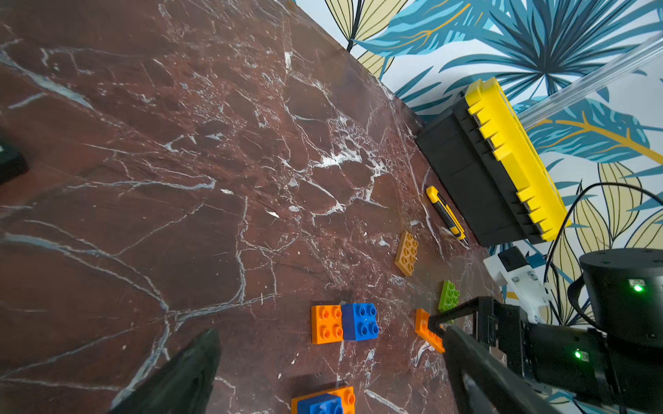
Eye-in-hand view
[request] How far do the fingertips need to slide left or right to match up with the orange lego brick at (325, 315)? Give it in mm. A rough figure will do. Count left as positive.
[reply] 4
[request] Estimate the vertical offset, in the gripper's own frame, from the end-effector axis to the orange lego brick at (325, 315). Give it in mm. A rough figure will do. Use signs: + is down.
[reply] 107
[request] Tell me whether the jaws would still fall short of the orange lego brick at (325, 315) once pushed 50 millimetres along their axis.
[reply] Yes
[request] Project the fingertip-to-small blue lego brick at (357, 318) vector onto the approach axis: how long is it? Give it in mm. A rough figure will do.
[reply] 98
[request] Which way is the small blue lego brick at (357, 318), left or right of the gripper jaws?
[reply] right
